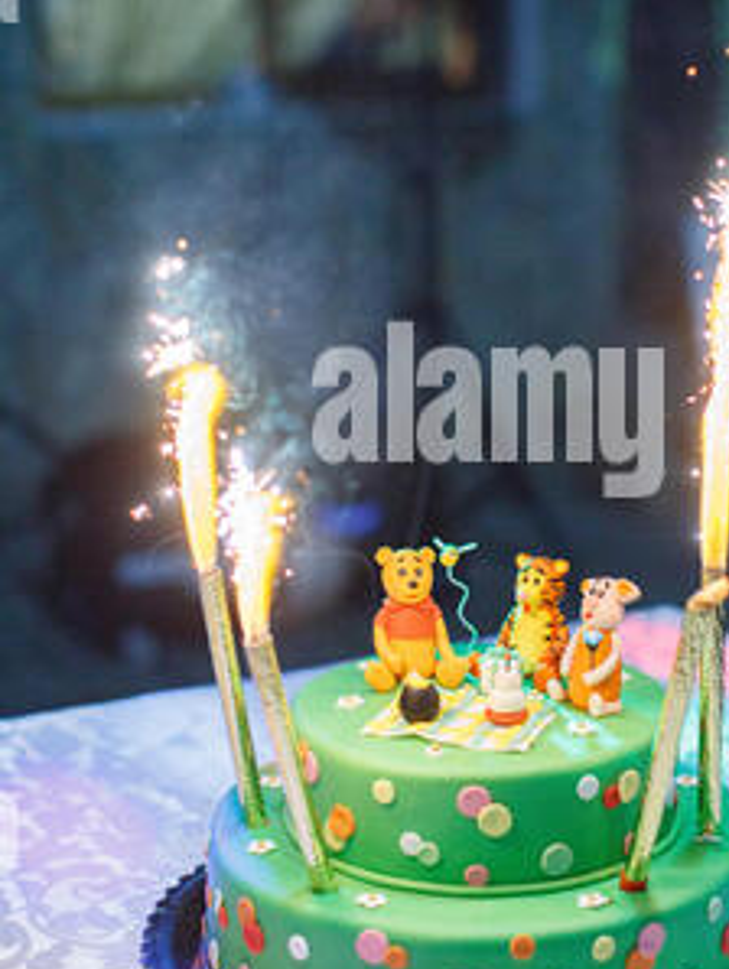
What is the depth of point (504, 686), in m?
2.090
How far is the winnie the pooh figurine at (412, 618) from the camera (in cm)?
222.9
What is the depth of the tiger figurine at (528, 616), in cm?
224.6
